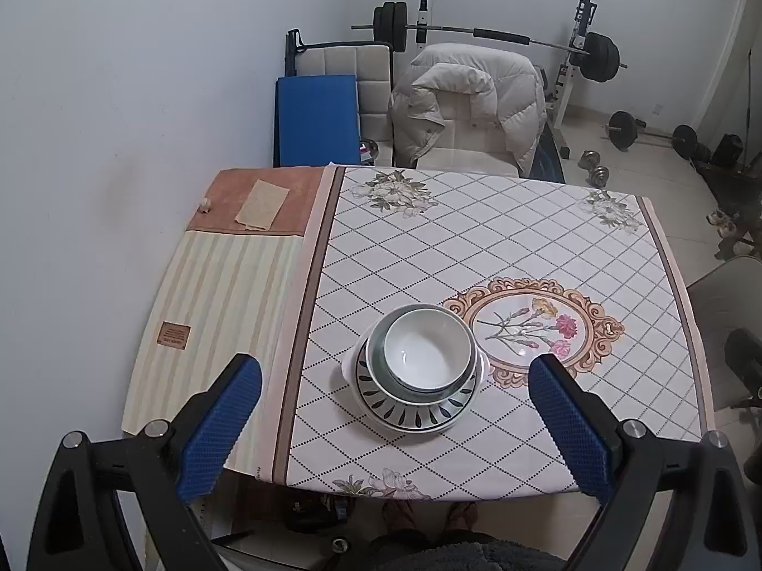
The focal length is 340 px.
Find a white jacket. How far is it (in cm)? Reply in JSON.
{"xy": [503, 86], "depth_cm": 109.7}
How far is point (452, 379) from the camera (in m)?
0.423
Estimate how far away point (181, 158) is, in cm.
65.3
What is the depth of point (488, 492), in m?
0.415
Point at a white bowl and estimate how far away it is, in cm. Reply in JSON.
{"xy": [429, 342], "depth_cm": 46.3}
